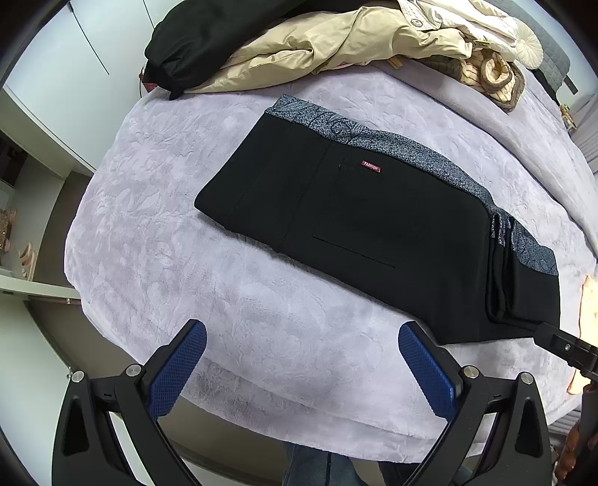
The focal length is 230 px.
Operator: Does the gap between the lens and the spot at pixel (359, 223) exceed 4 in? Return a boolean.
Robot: true
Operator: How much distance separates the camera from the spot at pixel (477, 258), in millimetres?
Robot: ~229 mm
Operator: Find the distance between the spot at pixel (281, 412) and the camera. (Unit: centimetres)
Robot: ~19.9 cm
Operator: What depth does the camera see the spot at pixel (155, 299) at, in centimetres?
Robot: ~21.6 cm
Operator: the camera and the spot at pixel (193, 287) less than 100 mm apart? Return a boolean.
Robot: false
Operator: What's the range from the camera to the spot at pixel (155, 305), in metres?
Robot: ~0.214 m
